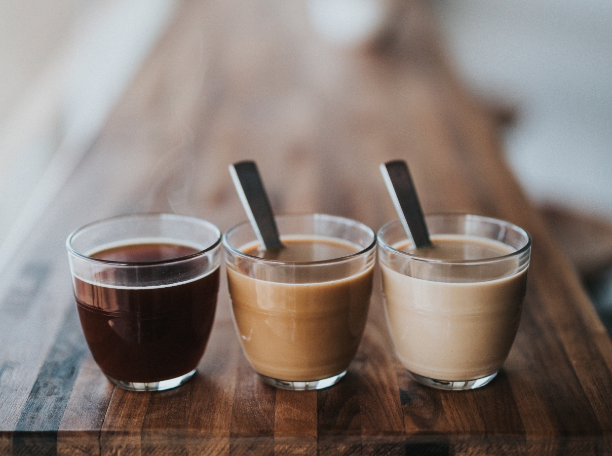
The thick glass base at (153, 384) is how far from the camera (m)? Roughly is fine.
The depth is 0.55 m.
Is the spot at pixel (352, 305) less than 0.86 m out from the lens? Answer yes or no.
yes
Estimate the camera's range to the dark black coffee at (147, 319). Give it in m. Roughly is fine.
About 0.53 m.
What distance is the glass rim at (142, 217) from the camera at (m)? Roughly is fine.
I'd say 0.59 m.
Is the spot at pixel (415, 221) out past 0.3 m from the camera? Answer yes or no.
yes
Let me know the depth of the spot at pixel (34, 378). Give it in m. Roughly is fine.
Looks like 0.57 m.
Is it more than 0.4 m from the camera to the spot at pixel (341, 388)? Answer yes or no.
yes
